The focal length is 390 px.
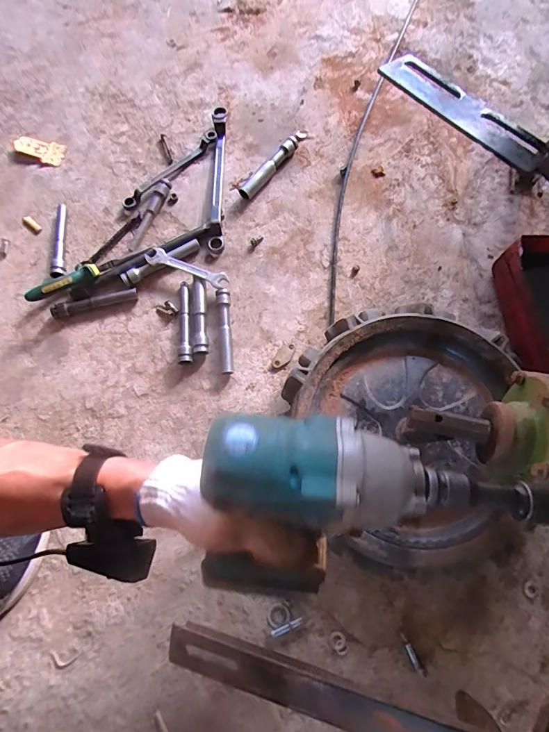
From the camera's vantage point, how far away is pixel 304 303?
0.599m

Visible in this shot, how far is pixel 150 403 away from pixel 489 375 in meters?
0.477

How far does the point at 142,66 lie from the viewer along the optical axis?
2.355 feet

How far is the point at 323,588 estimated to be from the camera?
50.8cm

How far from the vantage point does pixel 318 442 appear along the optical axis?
0.743ft

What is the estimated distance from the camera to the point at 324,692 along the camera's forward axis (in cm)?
20.6

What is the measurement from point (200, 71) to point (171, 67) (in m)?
0.053

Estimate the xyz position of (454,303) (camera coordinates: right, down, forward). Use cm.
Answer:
(27.8, -9.6, 59.5)

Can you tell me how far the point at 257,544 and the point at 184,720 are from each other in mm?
394

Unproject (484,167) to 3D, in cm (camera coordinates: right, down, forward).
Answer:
(35.4, -33.6, 65.4)

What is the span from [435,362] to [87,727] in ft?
2.110

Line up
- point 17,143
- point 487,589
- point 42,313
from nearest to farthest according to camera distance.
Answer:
point 487,589, point 42,313, point 17,143

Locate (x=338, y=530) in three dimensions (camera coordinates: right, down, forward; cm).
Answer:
(3.7, 9.6, 22.6)

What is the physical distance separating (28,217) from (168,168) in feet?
0.806

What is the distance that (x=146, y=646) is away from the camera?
50.2 centimetres

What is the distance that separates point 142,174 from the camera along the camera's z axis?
667 mm

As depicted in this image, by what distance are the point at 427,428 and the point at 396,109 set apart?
0.587m

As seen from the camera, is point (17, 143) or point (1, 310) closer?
point (1, 310)

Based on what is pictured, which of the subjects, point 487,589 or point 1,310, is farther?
point 1,310

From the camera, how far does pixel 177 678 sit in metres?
0.489

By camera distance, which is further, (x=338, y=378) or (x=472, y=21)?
(x=472, y=21)

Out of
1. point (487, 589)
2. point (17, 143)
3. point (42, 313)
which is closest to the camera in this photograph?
point (487, 589)

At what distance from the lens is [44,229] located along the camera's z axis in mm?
637
